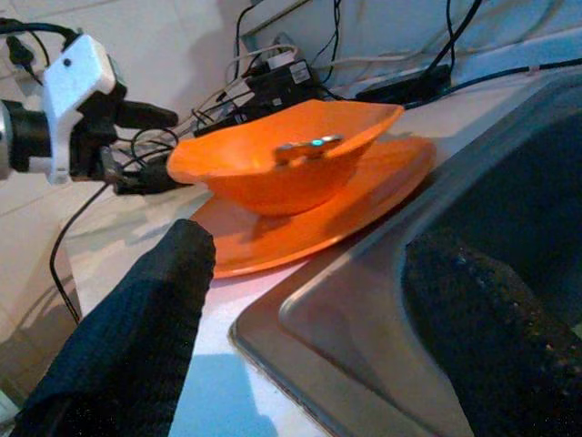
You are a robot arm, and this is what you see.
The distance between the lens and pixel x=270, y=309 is 205mm.
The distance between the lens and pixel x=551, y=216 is 313mm.
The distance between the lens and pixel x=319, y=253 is 237mm.
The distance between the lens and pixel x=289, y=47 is 729mm.
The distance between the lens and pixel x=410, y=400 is 130mm.
